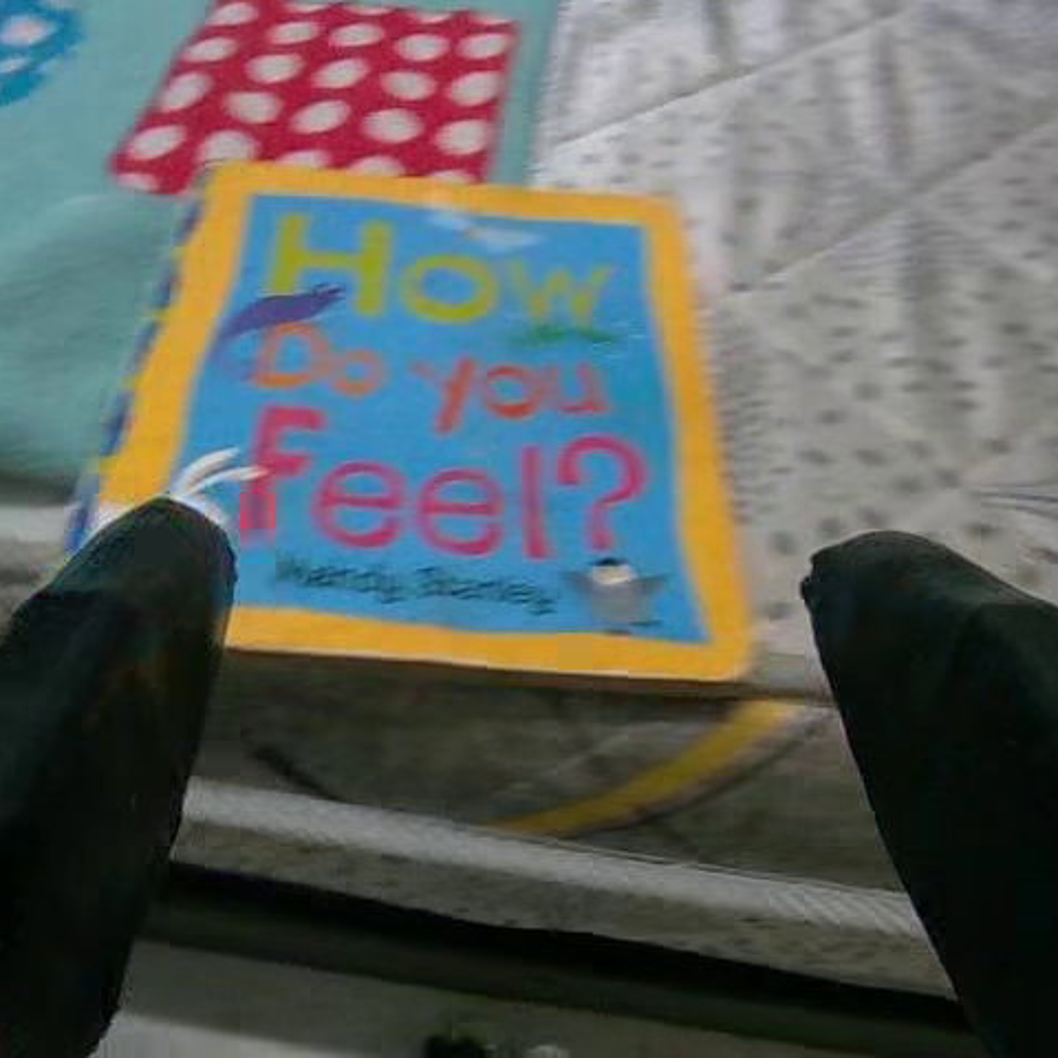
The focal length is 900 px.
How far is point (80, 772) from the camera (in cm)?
6.3
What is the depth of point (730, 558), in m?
0.233
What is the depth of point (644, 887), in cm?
25.9
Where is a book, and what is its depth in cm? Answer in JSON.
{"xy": [441, 411], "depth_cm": 25.8}
